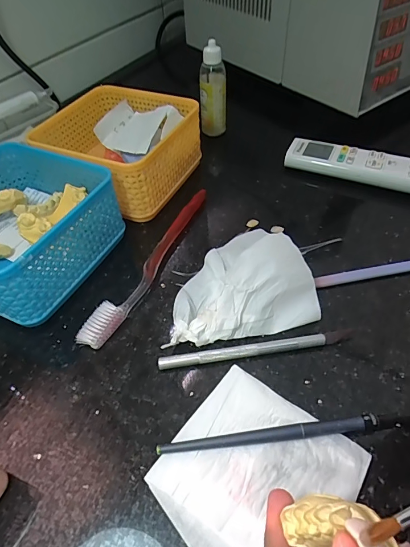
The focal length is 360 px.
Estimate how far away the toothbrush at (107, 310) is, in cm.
30.8
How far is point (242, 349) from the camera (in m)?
0.248
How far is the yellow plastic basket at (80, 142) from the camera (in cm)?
37.5
